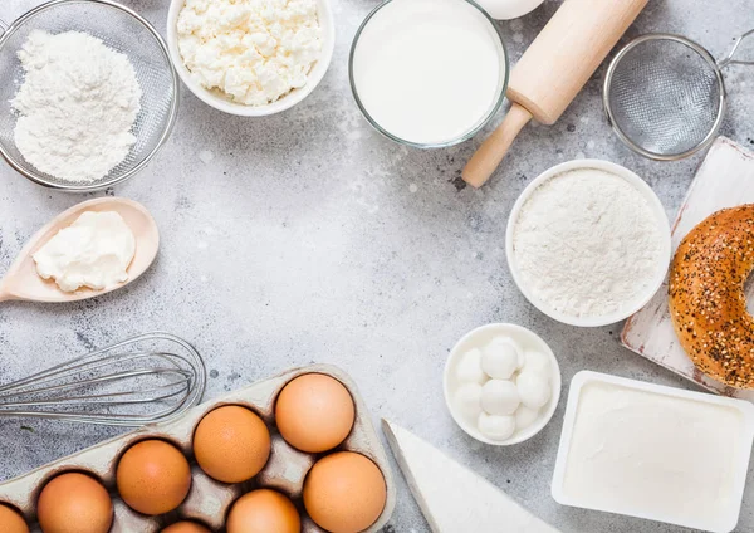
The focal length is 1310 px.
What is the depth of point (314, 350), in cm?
79.5
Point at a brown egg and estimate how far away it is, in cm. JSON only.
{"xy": [314, 412], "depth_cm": 69.4}
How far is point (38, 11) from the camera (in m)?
0.778
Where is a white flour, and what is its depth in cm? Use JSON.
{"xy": [74, 106], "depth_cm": 75.0}
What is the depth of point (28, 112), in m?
0.767
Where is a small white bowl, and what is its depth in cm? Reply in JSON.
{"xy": [660, 223], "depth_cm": 76.0}
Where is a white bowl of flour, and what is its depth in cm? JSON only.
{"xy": [588, 243], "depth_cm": 75.2}
